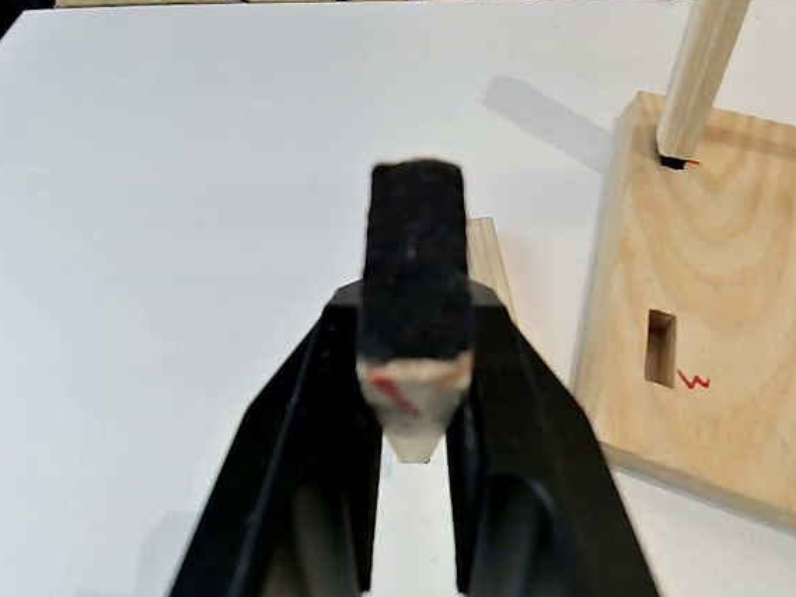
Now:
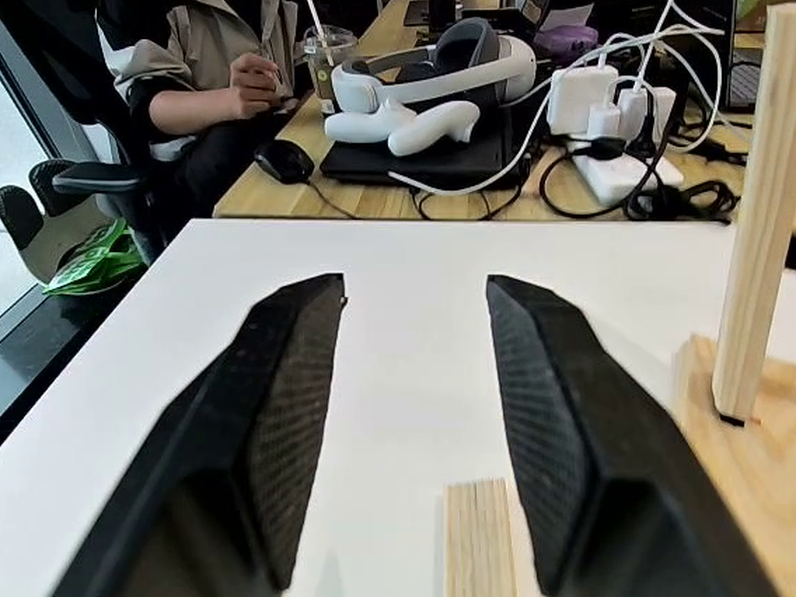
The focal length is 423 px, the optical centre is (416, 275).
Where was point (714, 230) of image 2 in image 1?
[664, 2]
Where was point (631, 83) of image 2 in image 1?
out of view
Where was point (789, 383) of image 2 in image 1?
[729, 129]
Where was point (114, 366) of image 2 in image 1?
out of view
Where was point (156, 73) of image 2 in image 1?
out of view
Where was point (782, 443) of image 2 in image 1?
[718, 179]
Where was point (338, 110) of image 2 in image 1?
out of view
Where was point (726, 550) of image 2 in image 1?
on the gripper
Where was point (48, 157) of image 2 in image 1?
out of view
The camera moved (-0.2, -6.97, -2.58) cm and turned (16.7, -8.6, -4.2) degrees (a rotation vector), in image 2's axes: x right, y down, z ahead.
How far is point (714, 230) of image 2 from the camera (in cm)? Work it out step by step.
Same point in image 1: (664, 2)
Lens distortion: small
Without the rotation = (664, 2) rotated by (-16.7, 8.6, 4.2) degrees = (733, 154)
Shift in y = 154 - 230 = -76 px
Pixels from centre = 154 - 275 = -121 px
Depth = (focal length · move down - pixels from centre · move ahead) / shift = (423 · (-6.97) - (-121) · (-2.58)) / (-76) = (-2948.31 - 312.18) / (-76) = -3260.49 / (-76) = 42.9 cm
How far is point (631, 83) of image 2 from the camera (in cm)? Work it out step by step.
Same point in image 1: out of view, so can't triangulate
Estimated depth ≈ 53.1 cm
